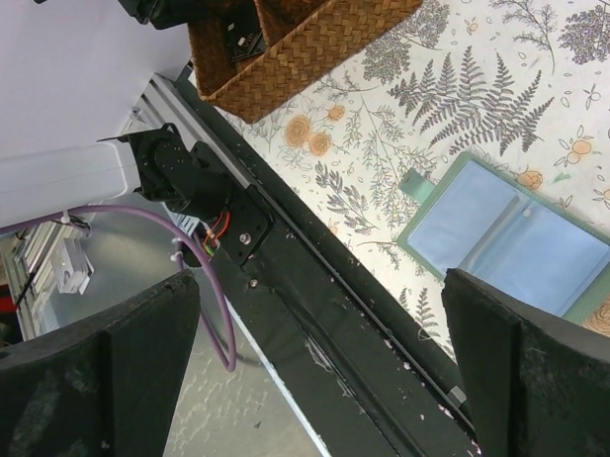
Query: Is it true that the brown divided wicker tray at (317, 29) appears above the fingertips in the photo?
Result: yes
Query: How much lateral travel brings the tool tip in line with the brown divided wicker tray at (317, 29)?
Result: 5 millimeters left
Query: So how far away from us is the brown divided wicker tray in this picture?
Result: approximately 428 millimeters
